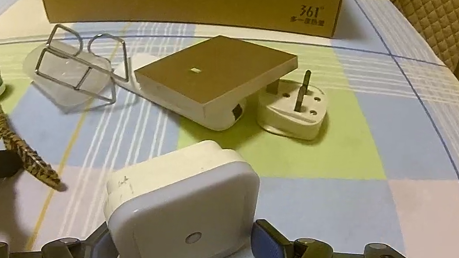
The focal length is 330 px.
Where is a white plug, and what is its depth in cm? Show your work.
Location: (183, 212)
Endpoints: (111, 236), (259, 186)
Size in the image = √((259 − 111)² + (236 − 186)²) = 156 px
True size ≈ 5.5 cm
Depth = focal length × true size ÷ size in the image = 330 × 5.5 ÷ 156 = 11.6 cm
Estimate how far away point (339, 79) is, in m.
0.27
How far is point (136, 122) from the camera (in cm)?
23.8
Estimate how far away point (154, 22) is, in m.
0.34
